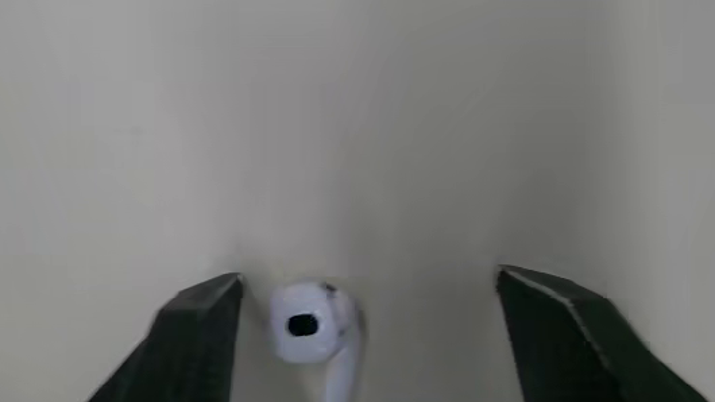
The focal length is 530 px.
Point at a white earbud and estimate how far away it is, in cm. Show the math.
Pixel: (313, 314)
Opposite edges: (277, 354), (360, 354)
Size in pixels = 360 − 277 = 83 px
Real size ≈ 1.7 cm
Depth = focal length × real size / size in pixels = 530 × 1.7 / 83 = 10.9 cm
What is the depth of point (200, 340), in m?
0.08
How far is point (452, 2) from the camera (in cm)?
9.5
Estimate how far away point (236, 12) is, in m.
0.10
